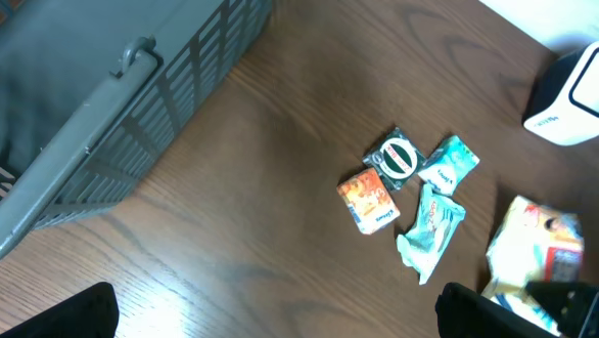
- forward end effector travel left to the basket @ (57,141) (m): 0.070
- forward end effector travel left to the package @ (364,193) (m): 0.311
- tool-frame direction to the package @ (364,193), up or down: down
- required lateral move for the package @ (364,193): right
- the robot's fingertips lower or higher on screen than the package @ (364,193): lower
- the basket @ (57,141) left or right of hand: left
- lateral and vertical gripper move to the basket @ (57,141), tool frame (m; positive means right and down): [-0.096, -0.025]
